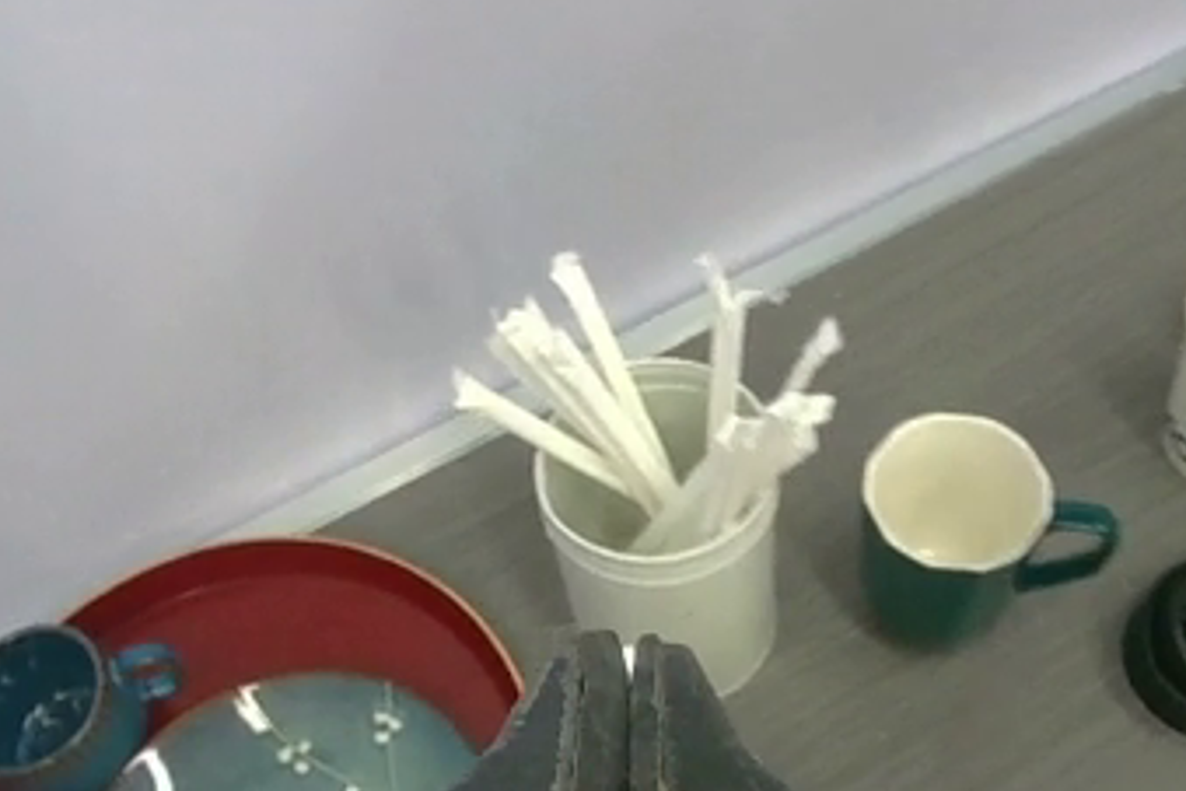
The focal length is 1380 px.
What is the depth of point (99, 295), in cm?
62.8
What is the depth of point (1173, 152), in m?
0.878
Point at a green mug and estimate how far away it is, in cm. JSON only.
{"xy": [956, 495], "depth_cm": 65.7}
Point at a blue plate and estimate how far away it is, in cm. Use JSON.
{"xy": [288, 775], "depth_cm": 67.4}
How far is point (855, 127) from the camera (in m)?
0.829
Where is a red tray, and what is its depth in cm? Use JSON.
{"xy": [243, 614], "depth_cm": 73.5}
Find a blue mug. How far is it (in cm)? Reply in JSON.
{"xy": [47, 712], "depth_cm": 67.9}
